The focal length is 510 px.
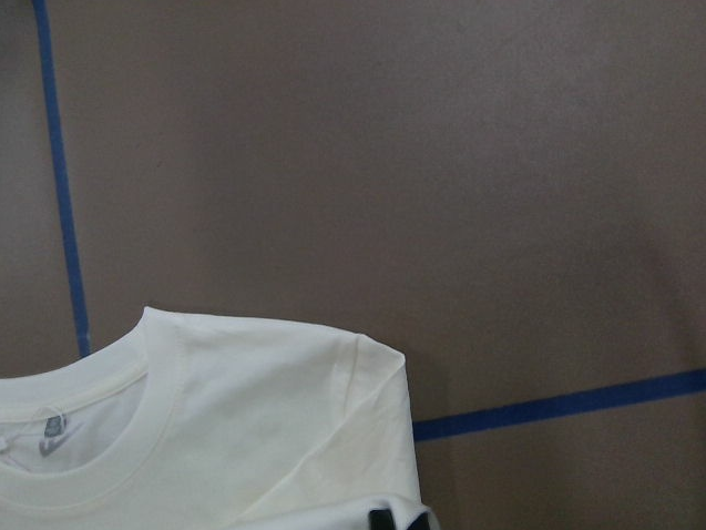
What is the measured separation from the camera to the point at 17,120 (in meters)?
0.360

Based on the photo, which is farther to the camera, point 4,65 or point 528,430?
point 4,65

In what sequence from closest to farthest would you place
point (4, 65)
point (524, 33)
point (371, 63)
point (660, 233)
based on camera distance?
point (660, 233)
point (524, 33)
point (371, 63)
point (4, 65)

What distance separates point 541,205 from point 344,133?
11.6 cm

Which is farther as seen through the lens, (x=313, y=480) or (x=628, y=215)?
(x=313, y=480)

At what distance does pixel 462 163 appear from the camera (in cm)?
27.5

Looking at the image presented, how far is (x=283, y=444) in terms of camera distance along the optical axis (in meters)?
0.281

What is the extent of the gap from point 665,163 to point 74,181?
13.83 inches

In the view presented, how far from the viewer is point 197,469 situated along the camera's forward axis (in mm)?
293

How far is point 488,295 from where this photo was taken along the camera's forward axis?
0.265 metres

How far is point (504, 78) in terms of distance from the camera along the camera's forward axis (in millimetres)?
274

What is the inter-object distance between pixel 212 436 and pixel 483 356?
15.9cm

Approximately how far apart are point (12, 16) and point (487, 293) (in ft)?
1.275

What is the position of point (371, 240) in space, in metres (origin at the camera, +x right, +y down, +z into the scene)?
(0.010, -0.014, 0.285)

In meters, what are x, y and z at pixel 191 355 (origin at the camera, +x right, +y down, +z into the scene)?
(-0.095, 0.053, 0.302)

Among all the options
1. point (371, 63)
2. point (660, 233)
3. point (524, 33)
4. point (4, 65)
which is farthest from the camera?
point (4, 65)

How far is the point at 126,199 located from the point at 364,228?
0.160 metres

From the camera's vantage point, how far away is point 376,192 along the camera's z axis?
0.941 feet

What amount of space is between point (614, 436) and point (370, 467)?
120 millimetres

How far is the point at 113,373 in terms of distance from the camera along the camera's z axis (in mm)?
316

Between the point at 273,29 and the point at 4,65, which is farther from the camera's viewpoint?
the point at 4,65

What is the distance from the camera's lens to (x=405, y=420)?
26.0 centimetres

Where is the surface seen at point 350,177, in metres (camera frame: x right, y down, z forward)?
(-0.001, -0.050, 0.292)
